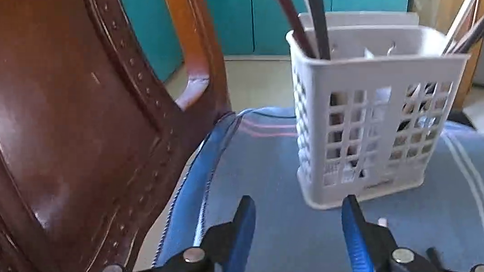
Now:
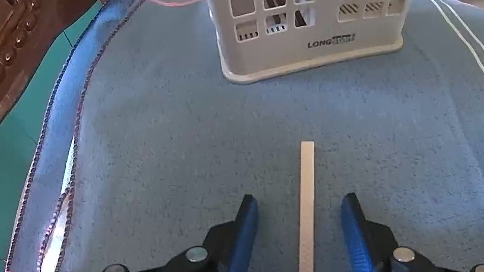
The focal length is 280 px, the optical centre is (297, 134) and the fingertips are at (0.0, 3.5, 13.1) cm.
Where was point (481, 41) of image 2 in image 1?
[480, 174]
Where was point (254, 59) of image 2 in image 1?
[329, 196]
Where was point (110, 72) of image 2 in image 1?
[220, 192]
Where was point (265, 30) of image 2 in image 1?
[341, 180]
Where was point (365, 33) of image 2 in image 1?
[400, 179]
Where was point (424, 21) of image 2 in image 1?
[440, 161]
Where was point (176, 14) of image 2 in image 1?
[262, 144]
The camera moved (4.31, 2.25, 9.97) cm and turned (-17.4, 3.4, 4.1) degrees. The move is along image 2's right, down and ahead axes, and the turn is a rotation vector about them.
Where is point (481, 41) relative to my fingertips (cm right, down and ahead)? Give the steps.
In image 1: (480, 174)
Lens distortion: too large to triangulate
Depth ≈ 18.7 cm
Right of the camera ≈ 15.4 cm
Down from the camera ≈ -7.7 cm
From the fingertips = (right, down, depth) - fingertips = (15.4, -7.7, 18.7) - (0.0, 3.5, 13.1) = (15.4, -11.2, 5.6) cm
Between the fingers? no
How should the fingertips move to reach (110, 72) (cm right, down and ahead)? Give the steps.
In image 1: (220, 192)
Lens distortion: too large to triangulate
Depth ≈ 15.9 cm
Right of the camera ≈ -13.0 cm
Down from the camera ≈ -4.3 cm
From the fingertips = (right, down, depth) - fingertips = (-13.0, -4.3, 15.9) - (0.0, 3.5, 13.1) = (-13.0, -7.8, 2.8) cm
Between the fingers? no
